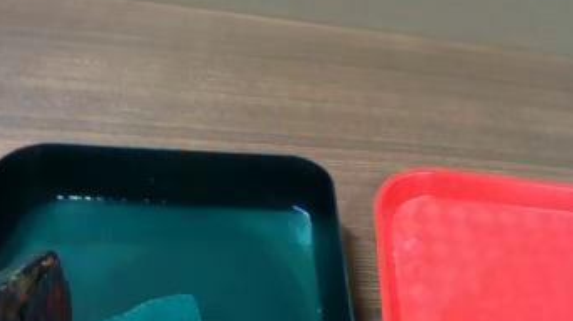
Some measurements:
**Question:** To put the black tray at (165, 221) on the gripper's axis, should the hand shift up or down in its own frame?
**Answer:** Down

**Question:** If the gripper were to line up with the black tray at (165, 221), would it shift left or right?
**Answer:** Left

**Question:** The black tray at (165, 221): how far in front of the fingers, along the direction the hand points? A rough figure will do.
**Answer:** 18 centimetres

